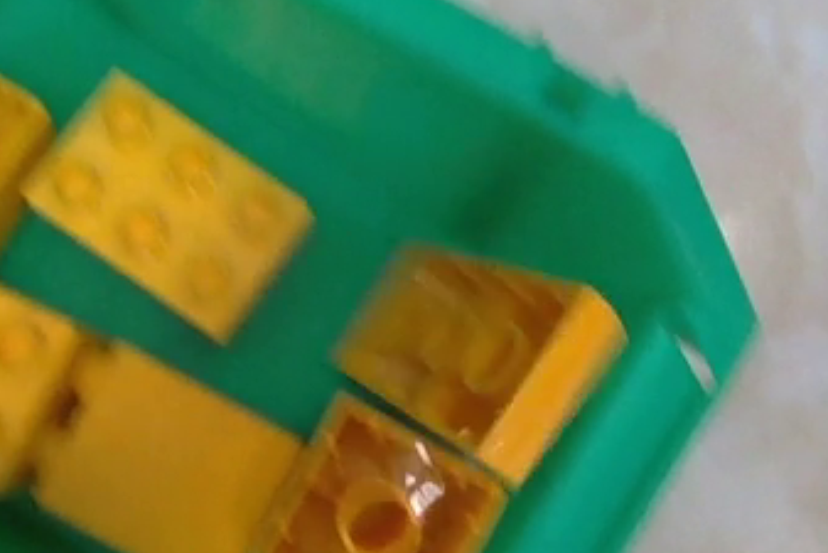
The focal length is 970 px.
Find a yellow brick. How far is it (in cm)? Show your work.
Location: (158, 197)
Opposite edges: (67, 131), (272, 279)
Size in pixels = √((272 - 67)² + (279 - 131)²) = 253 px
True size ≈ 5.0 cm
Distance from the camera = focal length · true size / size in pixels = 970 · 5.0 / 253 = 19.2 cm
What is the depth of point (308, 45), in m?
0.160
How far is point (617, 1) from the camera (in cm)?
22.1
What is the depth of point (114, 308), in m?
0.206
